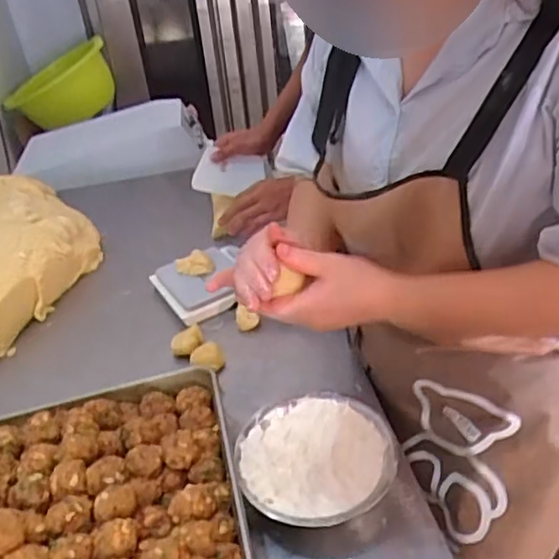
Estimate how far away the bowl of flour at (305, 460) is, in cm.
75.8
